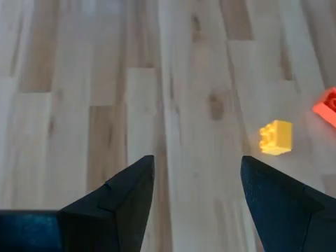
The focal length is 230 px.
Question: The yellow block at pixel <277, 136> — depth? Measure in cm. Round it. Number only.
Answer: 24

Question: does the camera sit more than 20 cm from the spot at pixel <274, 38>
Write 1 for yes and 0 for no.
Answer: 1

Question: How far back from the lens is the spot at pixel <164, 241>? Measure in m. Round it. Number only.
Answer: 0.23

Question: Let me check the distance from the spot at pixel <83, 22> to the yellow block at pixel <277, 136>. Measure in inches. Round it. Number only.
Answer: 11

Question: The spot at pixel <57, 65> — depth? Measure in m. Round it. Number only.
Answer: 0.28

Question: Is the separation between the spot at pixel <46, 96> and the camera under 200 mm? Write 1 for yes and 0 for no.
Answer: 0

